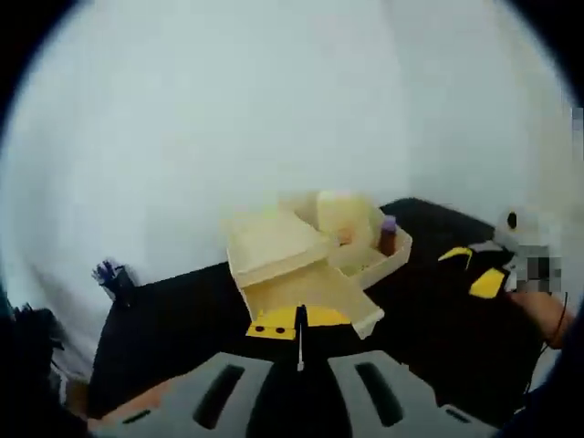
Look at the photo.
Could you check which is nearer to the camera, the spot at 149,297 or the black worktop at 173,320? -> The black worktop at 173,320
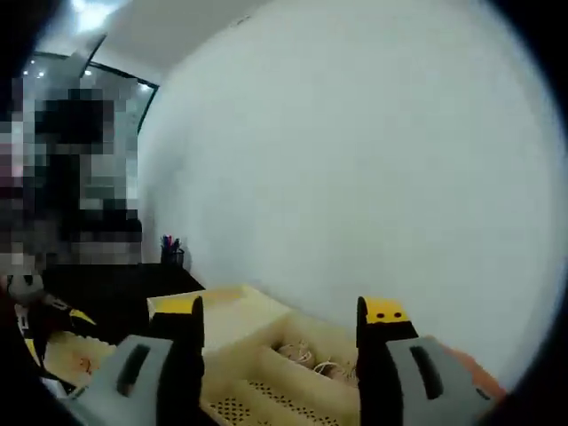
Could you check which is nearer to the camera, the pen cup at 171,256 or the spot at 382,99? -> The spot at 382,99
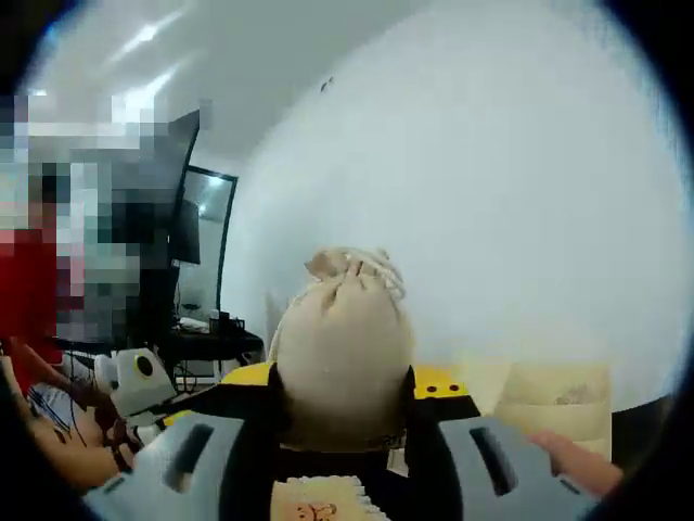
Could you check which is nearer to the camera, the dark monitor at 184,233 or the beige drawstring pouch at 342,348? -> The beige drawstring pouch
